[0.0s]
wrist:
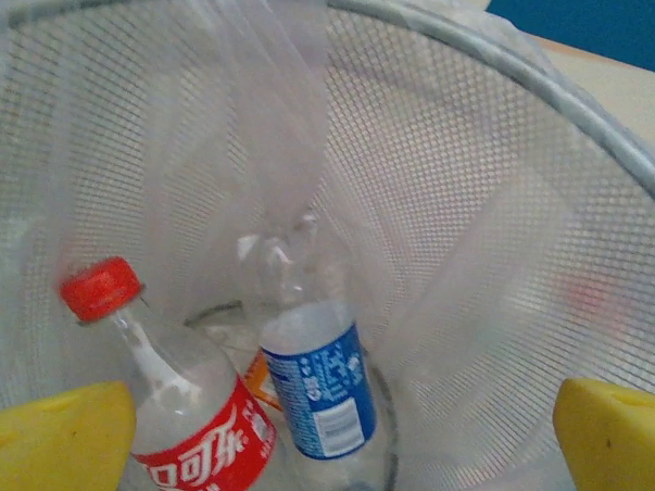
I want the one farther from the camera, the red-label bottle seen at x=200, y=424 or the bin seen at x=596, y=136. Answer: the red-label bottle
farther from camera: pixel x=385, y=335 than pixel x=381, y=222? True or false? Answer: true
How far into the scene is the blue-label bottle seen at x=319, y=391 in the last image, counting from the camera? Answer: 236mm
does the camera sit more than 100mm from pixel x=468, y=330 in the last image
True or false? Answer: true
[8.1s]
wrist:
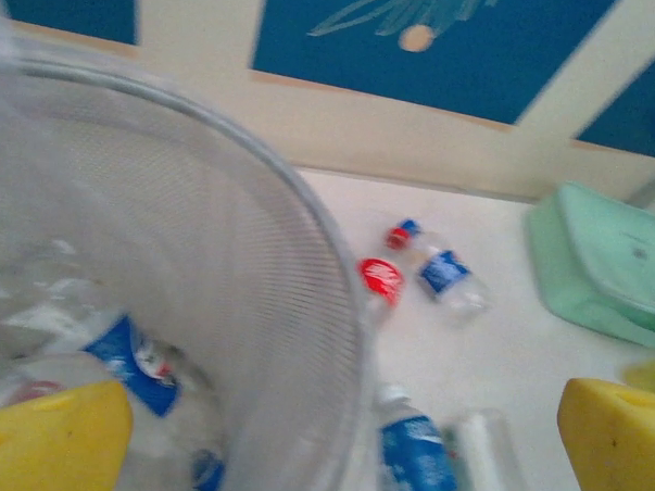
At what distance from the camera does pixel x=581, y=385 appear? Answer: 85mm
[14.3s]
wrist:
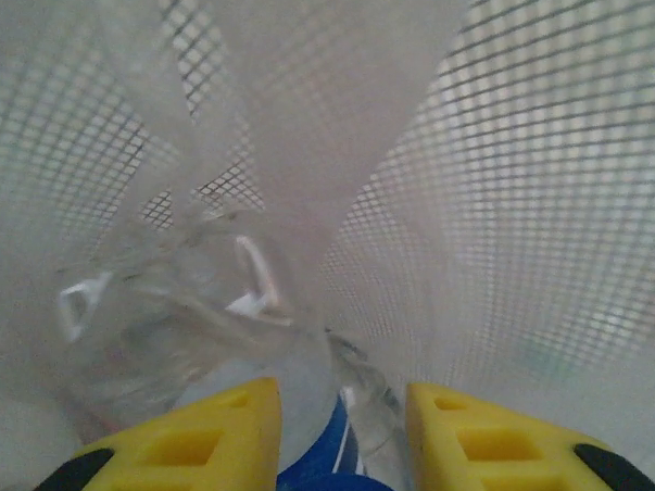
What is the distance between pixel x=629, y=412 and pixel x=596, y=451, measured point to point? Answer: 259mm
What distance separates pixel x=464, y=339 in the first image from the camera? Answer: 237mm
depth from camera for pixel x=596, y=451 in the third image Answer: 61mm
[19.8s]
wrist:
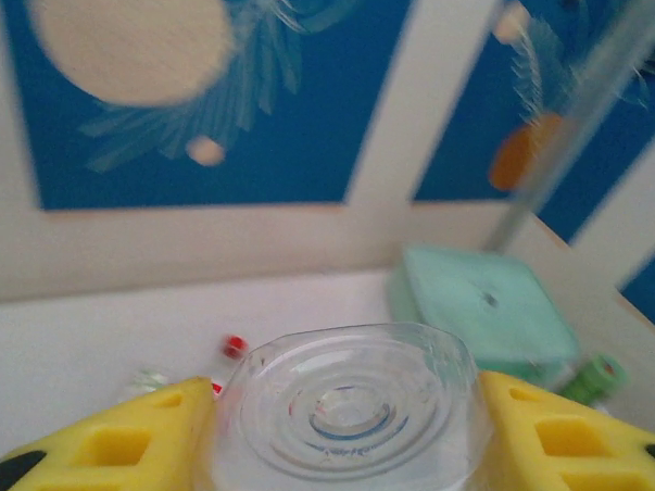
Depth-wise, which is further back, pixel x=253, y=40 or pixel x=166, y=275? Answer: pixel x=166, y=275
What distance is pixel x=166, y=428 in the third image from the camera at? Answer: 72mm
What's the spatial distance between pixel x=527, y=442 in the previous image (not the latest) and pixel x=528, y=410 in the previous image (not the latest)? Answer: 243mm
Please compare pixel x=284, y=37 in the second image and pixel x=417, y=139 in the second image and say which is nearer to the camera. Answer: pixel x=284, y=37 in the second image
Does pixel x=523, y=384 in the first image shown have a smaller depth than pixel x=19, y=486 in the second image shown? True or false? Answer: false
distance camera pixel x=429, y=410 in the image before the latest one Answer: 76mm
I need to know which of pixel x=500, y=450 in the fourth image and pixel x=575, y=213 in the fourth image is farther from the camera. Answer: pixel x=575, y=213 in the fourth image
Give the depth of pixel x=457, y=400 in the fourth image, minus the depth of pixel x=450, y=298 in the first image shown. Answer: -156mm
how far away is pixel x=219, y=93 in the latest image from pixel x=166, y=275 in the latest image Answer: 295mm
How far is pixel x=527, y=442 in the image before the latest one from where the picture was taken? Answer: 66mm
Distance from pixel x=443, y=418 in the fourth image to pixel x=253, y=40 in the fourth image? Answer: 481mm
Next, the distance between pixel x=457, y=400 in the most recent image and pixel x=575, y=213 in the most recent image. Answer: 819mm
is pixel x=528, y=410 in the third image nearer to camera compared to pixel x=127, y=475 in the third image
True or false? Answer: false
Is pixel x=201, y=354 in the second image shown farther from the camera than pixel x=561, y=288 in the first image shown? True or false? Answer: true
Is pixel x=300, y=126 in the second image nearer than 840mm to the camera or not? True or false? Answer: true
